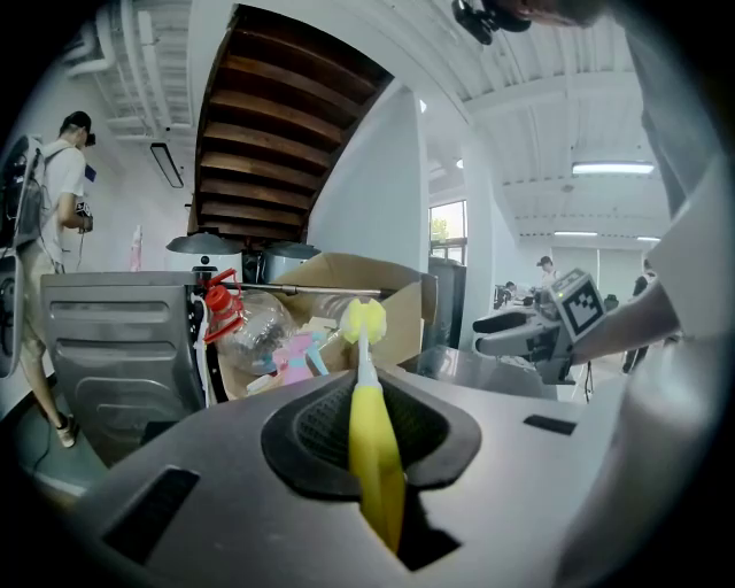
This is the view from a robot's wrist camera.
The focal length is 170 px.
camera-to-spot at pixel <270, 301> distance: 48.1 cm
lens-to-spot at pixel <234, 323> distance: 31.0 cm
the spot at pixel <373, 252> depth (from camera): 122.9 cm
the spot at pixel <461, 213> depth estimate: 383.6 cm
